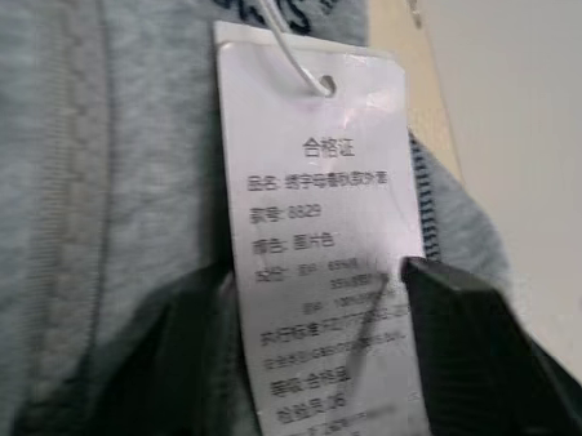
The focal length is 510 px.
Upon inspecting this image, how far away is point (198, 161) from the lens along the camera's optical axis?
87 mm

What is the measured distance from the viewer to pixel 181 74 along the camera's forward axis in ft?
0.300

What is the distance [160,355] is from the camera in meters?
0.066

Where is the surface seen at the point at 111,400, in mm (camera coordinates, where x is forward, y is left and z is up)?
(62, 23, -23)

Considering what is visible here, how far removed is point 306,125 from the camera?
101 millimetres

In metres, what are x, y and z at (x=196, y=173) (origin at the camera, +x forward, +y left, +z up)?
(0.087, 0.016, 0.008)

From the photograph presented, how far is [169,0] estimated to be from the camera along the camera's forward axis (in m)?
0.097

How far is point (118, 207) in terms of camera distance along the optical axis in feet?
0.245

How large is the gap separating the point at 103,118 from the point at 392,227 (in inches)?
2.40

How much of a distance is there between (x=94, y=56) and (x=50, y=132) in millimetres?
17

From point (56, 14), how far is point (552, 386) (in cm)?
8.5

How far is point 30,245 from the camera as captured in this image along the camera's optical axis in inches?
2.59

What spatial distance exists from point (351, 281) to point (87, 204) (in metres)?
0.051

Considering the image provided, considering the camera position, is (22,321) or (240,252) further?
(240,252)

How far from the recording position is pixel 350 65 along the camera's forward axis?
110 mm

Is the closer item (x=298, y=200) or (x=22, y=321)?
(x=22, y=321)

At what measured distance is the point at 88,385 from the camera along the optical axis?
0.234 ft

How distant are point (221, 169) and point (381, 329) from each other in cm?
4.4

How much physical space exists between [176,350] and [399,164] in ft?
0.224

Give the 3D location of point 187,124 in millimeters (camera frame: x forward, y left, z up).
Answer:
(87, 18, 16)

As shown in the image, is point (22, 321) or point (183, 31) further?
point (183, 31)
